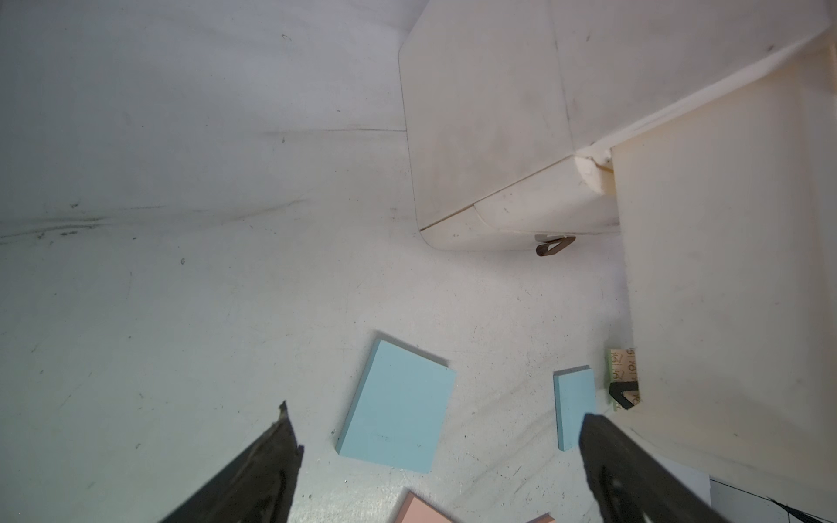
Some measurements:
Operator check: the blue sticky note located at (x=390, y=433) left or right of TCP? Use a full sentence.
To grasp the blue sticky note located at (x=390, y=433), the jaws have to slide left.

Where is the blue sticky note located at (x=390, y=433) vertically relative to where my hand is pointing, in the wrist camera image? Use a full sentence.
Looking through the wrist camera, the vertical separation between the gripper's forward line and the blue sticky note located at (x=390, y=433) is 12.0 cm down.

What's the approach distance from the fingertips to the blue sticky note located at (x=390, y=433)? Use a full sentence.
The forward distance from the fingertips along the approach axis to the blue sticky note located at (x=390, y=433) is 8.1 cm.

